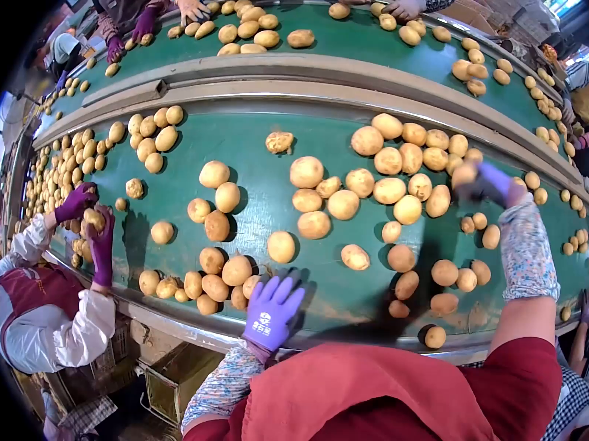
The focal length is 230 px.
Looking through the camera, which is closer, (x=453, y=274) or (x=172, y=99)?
(x=453, y=274)

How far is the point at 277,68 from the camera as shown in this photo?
0.41 m

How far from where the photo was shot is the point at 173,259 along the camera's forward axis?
0.47 m

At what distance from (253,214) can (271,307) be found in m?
0.20

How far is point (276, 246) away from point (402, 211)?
249 mm

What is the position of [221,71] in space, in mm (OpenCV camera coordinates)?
(-183, -350, 428)

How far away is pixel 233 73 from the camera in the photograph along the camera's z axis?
435 mm

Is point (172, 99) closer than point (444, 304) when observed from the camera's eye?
No

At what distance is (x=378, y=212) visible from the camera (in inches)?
17.27

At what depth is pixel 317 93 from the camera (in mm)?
426

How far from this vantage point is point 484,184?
280 millimetres

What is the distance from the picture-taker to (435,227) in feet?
1.39

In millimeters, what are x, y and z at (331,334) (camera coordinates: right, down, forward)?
(72, 235, 420)

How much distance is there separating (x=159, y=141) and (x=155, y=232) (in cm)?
21.8

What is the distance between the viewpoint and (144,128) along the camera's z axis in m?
0.47

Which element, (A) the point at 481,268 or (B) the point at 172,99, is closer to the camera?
(A) the point at 481,268

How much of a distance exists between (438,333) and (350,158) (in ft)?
1.40

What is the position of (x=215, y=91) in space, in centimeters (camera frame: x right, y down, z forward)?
(-19.8, -30.8, 45.4)

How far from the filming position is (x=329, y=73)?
1.302ft

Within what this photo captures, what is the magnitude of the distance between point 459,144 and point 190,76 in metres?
0.65

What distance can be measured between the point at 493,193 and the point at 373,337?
0.37m
